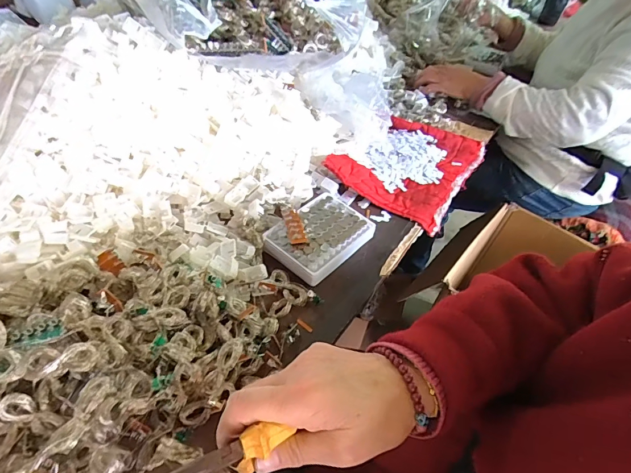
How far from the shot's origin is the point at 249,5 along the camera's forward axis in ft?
1.94

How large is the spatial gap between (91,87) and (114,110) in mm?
41

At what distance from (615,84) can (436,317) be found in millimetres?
661

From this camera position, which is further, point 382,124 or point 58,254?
point 382,124

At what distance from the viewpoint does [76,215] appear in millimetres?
440

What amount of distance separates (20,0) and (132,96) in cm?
80.0

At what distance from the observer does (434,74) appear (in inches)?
33.19

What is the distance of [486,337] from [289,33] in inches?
22.42

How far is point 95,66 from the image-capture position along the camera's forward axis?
494mm

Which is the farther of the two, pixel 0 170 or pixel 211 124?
pixel 211 124

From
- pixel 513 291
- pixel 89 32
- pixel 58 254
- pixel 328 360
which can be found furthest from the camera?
pixel 89 32

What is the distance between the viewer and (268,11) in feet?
1.94

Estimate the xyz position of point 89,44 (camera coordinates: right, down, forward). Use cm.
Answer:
(-30.0, -25.5, 49.1)

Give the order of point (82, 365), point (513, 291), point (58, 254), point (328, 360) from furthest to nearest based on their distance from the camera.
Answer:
point (58, 254)
point (82, 365)
point (513, 291)
point (328, 360)

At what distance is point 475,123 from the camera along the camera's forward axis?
2.642 ft

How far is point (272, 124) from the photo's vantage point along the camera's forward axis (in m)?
0.57

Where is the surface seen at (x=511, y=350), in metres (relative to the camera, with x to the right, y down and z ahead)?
(0.144, 0.084, 0.272)

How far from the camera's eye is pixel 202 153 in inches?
20.53

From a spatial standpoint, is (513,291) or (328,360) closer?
(328,360)

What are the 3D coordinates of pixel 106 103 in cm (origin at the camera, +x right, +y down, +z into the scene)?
(-27.4, -17.5, 48.7)

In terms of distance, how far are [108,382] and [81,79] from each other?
1.284 feet

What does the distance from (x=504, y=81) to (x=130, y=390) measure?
82.9 centimetres

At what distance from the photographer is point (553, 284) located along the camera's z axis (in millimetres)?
312
